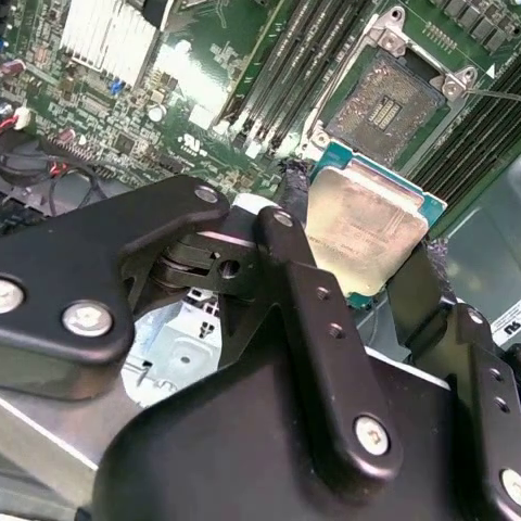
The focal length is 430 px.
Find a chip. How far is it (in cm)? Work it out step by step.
Location: (392, 103)
Opposite edges: (354, 91), (414, 134)
Size in pixels = √((414 − 354)² + (134 − 91)²) = 74 px
Actual size ≈ 4.7 cm
Depth = focal length × actual size / size in pixels = 430 × 4.7 / 74 = 27.3 cm
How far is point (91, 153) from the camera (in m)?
0.292
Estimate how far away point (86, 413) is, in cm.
6.0
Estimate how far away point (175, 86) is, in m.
0.265
